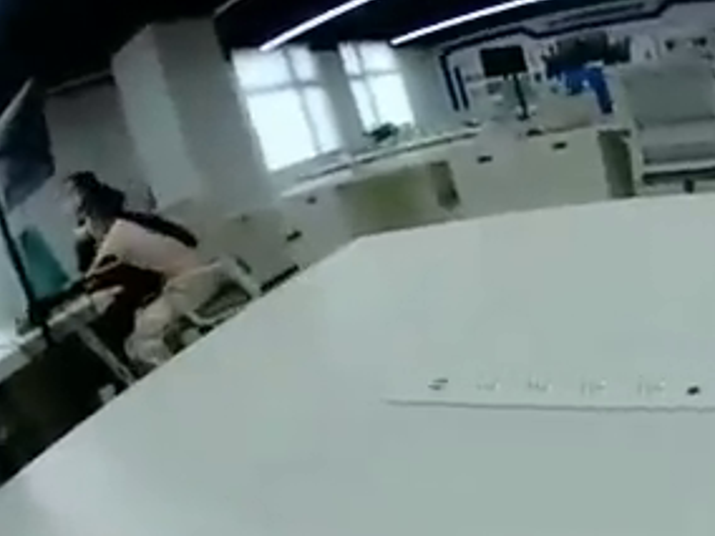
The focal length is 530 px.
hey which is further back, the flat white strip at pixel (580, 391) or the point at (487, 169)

point at (487, 169)

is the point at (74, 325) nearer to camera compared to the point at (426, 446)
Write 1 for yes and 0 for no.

0

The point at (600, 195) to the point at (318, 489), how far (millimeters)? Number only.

2275

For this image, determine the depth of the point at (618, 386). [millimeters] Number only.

328

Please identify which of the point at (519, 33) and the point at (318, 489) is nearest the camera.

point at (318, 489)

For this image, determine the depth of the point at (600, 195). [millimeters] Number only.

2241

